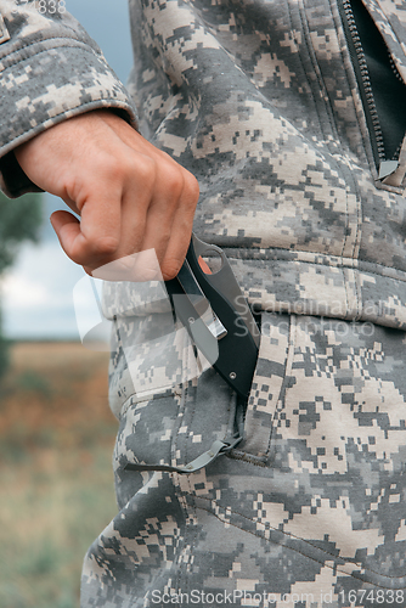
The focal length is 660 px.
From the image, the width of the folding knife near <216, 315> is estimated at 4.1 cm.
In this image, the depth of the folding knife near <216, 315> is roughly 41.8 cm.
